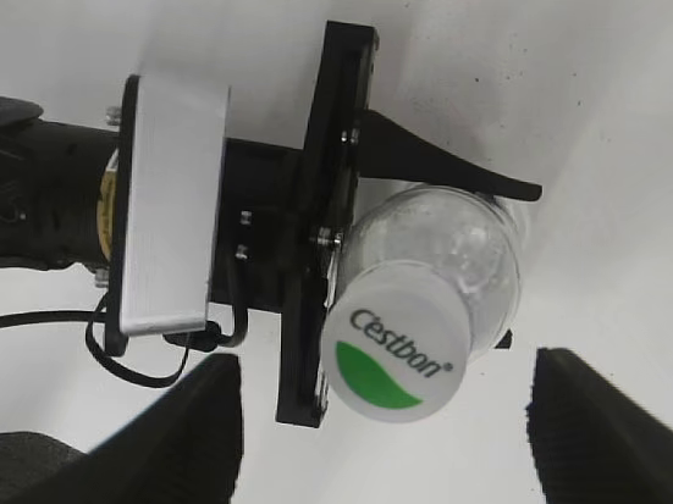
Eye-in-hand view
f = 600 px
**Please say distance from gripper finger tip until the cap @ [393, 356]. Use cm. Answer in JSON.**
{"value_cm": 0.8}

